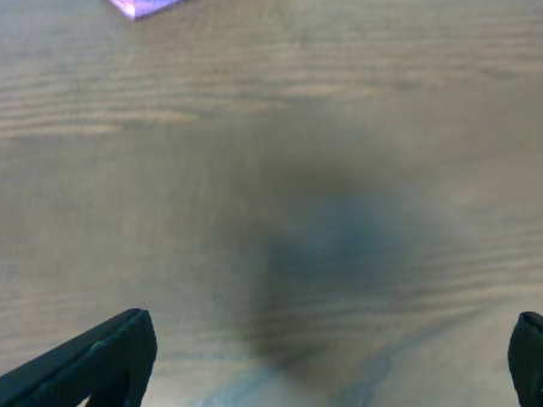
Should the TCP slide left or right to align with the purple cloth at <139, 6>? That's left.
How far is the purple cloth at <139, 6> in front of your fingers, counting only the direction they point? About 29.8 cm, forward only.
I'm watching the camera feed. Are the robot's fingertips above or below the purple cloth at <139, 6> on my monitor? In the camera image, the robot's fingertips are below the purple cloth at <139, 6>.
